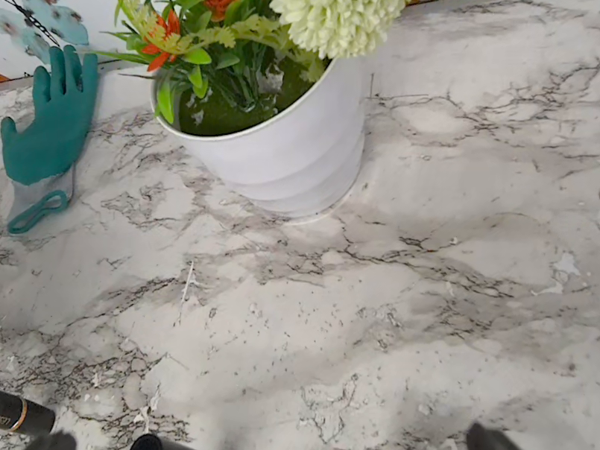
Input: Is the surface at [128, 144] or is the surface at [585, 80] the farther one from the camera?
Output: The surface at [128, 144] lies farther out.
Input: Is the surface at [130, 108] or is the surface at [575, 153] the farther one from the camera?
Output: The surface at [130, 108] lies farther out.
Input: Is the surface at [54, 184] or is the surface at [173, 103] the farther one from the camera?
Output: The surface at [54, 184] lies farther out.
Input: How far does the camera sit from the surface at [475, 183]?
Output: I'd say 32.9 centimeters.
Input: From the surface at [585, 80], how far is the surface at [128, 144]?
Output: They're about 37.2 centimeters apart.
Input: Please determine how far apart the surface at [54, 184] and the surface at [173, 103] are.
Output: Around 27.2 centimeters.
